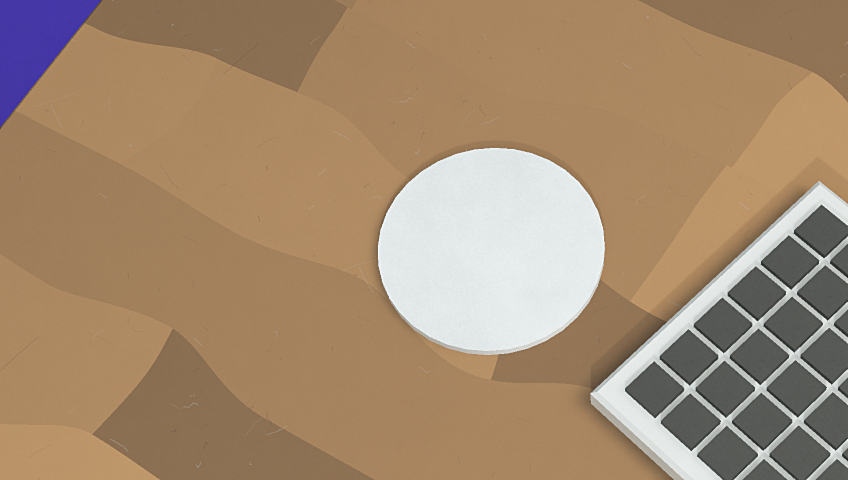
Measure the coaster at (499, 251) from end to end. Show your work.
Actual size ≈ 9.2 cm
Opposite edges: (378, 251), (604, 251)
Size in the image = 604 - 378 = 226 px
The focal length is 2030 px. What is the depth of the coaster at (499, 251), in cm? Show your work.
Distance from the camera = focal length * actual size / size in the image = 2030 * 9.2 / 226 = 82.6 cm
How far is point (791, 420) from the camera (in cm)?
76.5
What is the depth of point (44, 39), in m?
1.87
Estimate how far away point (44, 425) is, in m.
0.81
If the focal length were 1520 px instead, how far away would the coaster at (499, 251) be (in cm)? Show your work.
Distance from the camera = focal length * actual size / size in the image = 1520 * 9.2 / 226 = 61.9 cm
